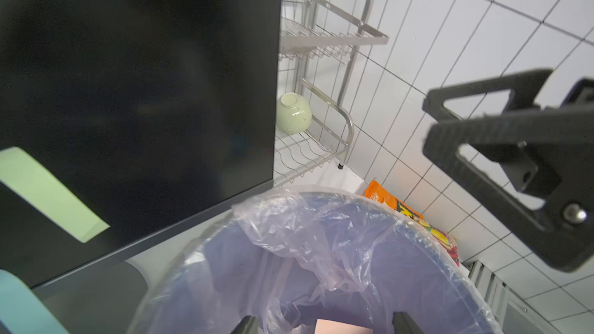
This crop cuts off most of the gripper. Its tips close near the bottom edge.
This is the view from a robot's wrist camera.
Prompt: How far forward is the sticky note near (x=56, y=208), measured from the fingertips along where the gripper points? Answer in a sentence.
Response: Only counting the approach direction, the sticky note near (x=56, y=208) is forward of the fingertip plane by 63 mm.

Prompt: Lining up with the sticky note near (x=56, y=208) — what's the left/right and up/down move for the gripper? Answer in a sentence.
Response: Before approaching the sticky note near (x=56, y=208), the arm must first move 168 mm left and 16 mm up.

